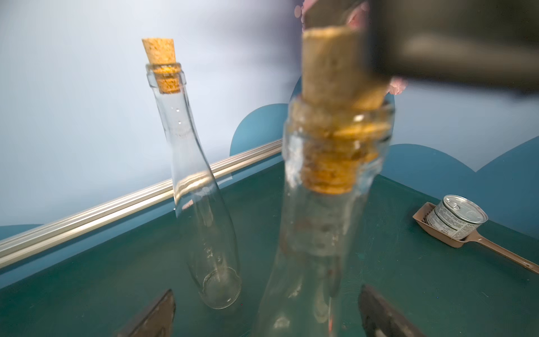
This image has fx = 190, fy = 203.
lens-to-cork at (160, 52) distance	5.5 inches
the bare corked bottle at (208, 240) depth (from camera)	8.6 inches
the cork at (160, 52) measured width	0.7 inches
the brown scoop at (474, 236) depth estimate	15.9 inches
